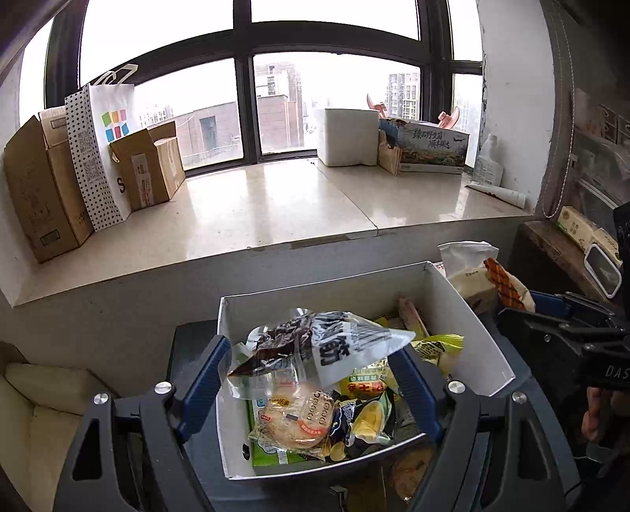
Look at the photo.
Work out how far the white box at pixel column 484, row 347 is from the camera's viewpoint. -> 8.6 inches, roughly.
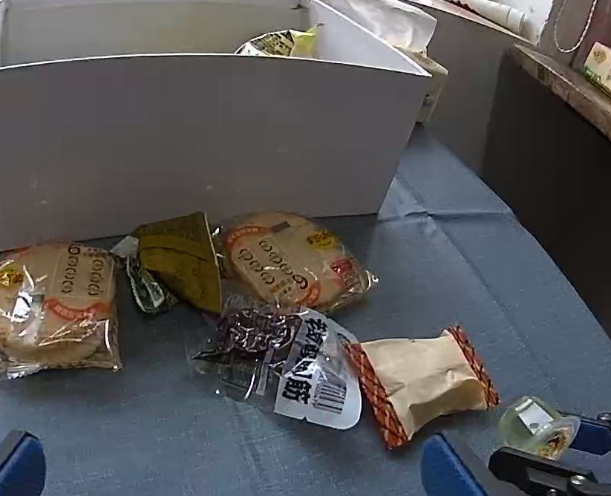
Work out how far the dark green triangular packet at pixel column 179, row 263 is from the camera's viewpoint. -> 9.0 inches, roughly.
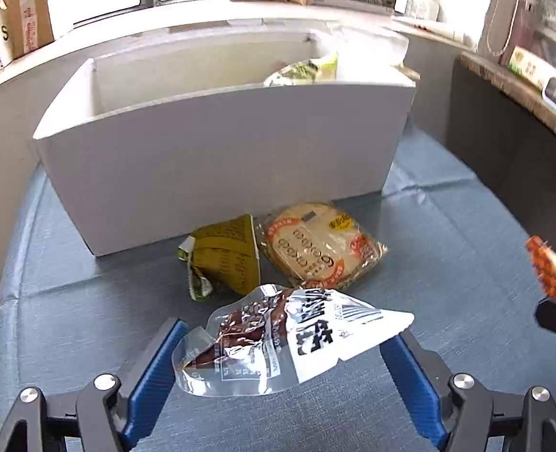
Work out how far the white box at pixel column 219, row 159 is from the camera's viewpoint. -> 7.8 inches, roughly.
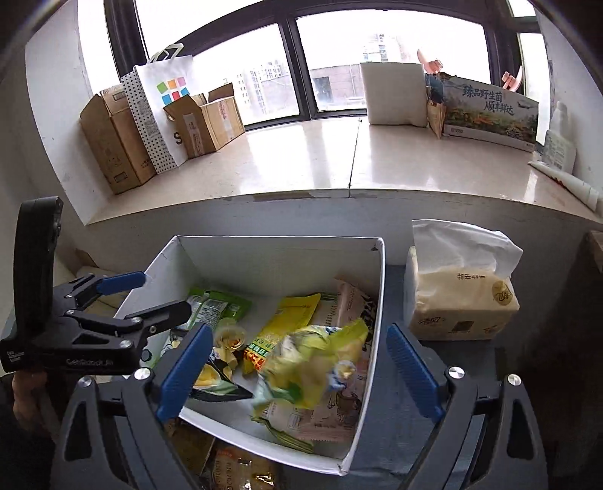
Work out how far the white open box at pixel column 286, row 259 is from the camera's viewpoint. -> 10.8 inches, roughly.
